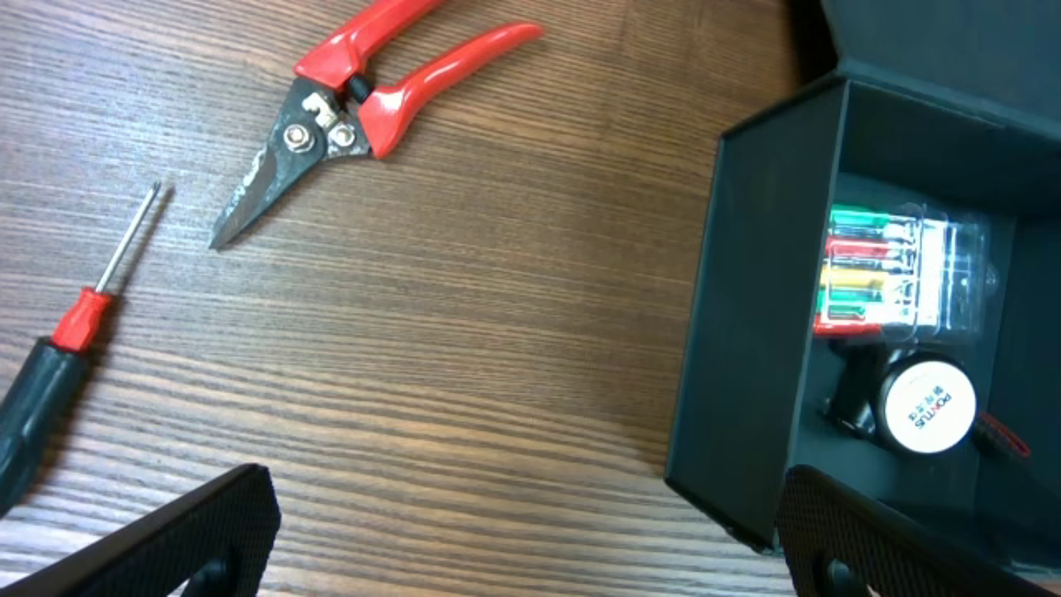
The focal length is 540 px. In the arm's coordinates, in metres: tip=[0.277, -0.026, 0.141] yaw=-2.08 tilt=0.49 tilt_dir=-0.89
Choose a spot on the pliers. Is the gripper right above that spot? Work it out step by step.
Pliers: pixel (319, 133)
Going straight down, the gripper lands at: (461, 372)
Gap right in the picture: about -0.062 m
Gap up in the picture: about 0.103 m
Picture right, in the arm's axes = (cos(yaw), sin(yaw)) = (cos(-2.08), sin(-2.08)) = (-0.487, -0.873)
Picture up, in the arm's axes = (-sin(yaw), cos(yaw)) = (0.873, -0.487)
Move = gap right * picture right + gap up * picture up = -0.062 * (-0.487, -0.873) + 0.103 * (0.873, -0.487) = (0.120, 0.004) m
New position = tip + move = (0.277, -0.026) + (0.120, 0.004) = (0.397, -0.022) m
Length of the move = sqrt(0.120^2 + 0.004^2) = 0.120 m
Lined up (within 0.02 m)? 0.120 >= 0.02, so no
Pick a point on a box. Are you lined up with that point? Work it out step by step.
Box: pixel (925, 125)
Going straight down, the gripper lands at: (461, 372)
Gap right in the picture: about 0.185 m
Gap up in the picture: about 0.109 m
Picture right, in the arm's axes = (cos(yaw), sin(yaw)) = (cos(-2.08), sin(-2.08)) = (-0.487, -0.873)
Picture up, in the arm's axes = (-sin(yaw), cos(yaw)) = (0.873, -0.487)
Move = gap right * picture right + gap up * picture up = 0.185 * (-0.487, -0.873) + 0.109 * (0.873, -0.487) = (0.005, -0.215) m
New position = tip + move = (0.277, -0.026) + (0.005, -0.215) = (0.282, -0.241) m
Length of the move = sqrt(0.005^2 + (-0.215)^2) = 0.215 m
Lined up (within 0.02 m)? 0.215 >= 0.02, so no
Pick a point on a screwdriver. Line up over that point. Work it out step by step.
Screwdriver: pixel (45, 387)
Going straight down, the gripper lands at: (461, 372)
Gap right in the picture: about -0.159 m
Gap up in the picture: about -0.002 m
Picture right, in the arm's axes = (cos(yaw), sin(yaw)) = (cos(-2.08), sin(-2.08)) = (-0.487, -0.873)
Picture up, in the arm's axes = (-sin(yaw), cos(yaw)) = (0.873, -0.487)
Move = gap right * picture right + gap up * picture up = -0.159 * (-0.487, -0.873) + (-0.002) * (0.873, -0.487) = (0.076, 0.140) m
New position = tip + move = (0.277, -0.026) + (0.076, 0.140) = (0.353, 0.114) m
Length of the move = sqrt(0.076^2 + 0.140^2) = 0.159 m
Lined up before moving (within 0.02 m)? 0.159 >= 0.02, so no
